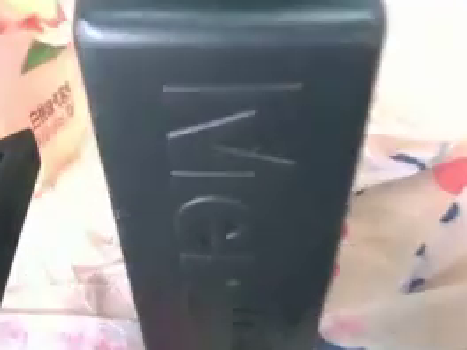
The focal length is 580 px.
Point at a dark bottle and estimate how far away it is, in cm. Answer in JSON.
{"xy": [229, 27], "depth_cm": 5.5}
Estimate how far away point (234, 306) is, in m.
0.093
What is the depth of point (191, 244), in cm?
8.0
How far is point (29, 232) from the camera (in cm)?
16.2
